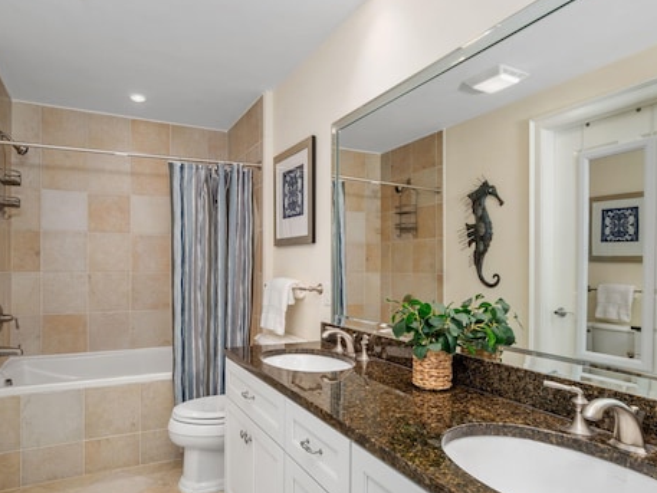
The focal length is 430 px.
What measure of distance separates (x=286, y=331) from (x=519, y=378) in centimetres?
155

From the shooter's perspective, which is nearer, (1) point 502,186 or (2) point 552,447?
(2) point 552,447

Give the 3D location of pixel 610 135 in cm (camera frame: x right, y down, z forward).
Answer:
(67, -26, 112)

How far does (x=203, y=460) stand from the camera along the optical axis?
2.23 meters

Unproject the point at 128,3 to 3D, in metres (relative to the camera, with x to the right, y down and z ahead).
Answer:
(-0.91, -1.10, 1.89)

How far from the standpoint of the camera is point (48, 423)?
224 centimetres

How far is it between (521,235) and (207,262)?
2.00 m

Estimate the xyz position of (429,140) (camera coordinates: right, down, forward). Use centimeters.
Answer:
(37, -40, 169)

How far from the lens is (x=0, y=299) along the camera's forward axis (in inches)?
102

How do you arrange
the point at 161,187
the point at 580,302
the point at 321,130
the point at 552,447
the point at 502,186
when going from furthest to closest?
the point at 161,187 > the point at 321,130 > the point at 502,186 > the point at 580,302 > the point at 552,447

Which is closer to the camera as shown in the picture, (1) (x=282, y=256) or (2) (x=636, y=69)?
(2) (x=636, y=69)

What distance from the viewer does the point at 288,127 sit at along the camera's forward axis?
2.67 meters

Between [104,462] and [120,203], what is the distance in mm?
1934

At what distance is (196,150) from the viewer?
3598mm

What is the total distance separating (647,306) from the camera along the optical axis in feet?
3.43

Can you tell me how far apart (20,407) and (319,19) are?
260 cm

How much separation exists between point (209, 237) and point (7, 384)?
1.57 m

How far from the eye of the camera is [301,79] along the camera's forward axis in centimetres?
254

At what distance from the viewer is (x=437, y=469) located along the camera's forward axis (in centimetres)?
82

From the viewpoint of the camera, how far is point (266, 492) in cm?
151

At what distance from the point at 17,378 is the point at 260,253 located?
190 cm

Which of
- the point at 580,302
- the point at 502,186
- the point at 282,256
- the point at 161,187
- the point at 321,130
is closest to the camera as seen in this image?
the point at 580,302

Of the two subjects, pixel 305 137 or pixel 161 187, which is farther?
pixel 161 187
